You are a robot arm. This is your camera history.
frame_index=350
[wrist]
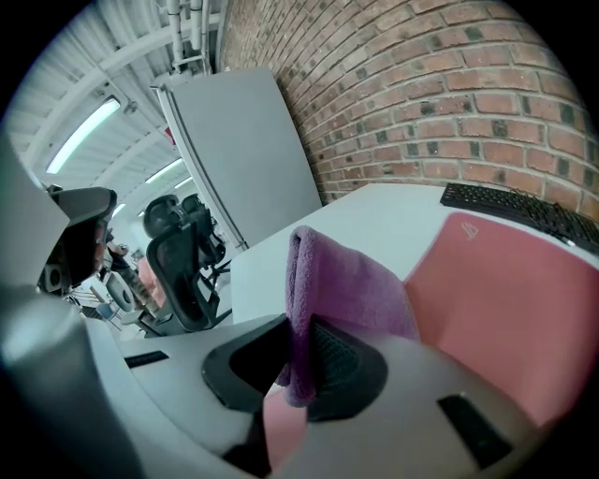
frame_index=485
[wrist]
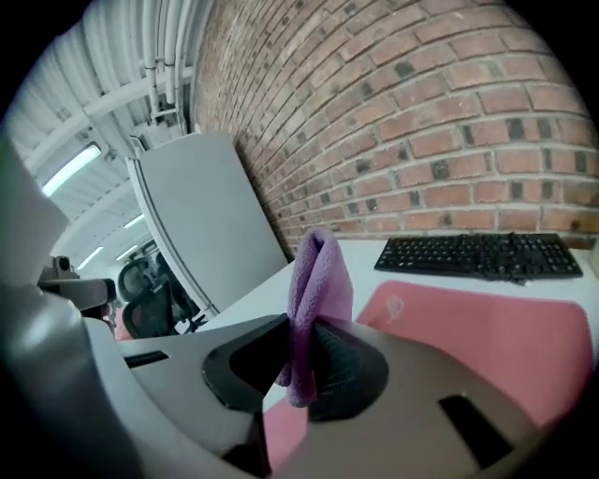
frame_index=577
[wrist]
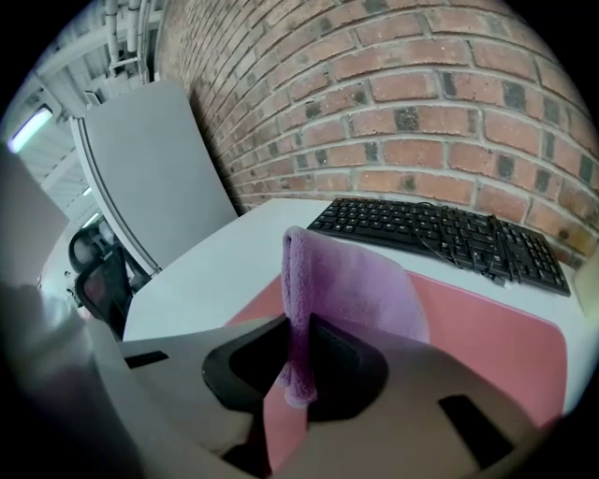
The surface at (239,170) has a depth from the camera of 58.9 cm.
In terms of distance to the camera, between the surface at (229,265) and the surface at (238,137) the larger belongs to the surface at (238,137).
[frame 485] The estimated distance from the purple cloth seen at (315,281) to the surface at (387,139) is 37.2 cm.
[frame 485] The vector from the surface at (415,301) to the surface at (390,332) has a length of 7.0 cm.
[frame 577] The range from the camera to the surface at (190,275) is 26.2 cm.
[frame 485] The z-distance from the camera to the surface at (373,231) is 42.0 cm.
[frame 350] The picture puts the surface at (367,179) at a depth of 53.6 cm.
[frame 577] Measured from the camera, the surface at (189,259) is 32.7 cm away.
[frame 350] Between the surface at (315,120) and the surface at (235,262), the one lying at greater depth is the surface at (315,120).
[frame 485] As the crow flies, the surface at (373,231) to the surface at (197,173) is 80.2 cm.
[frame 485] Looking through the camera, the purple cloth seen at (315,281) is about 9.8 cm away.
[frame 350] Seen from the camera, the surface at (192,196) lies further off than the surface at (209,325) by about 50.9 cm.
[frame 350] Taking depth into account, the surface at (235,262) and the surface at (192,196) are 144.9 cm apart.
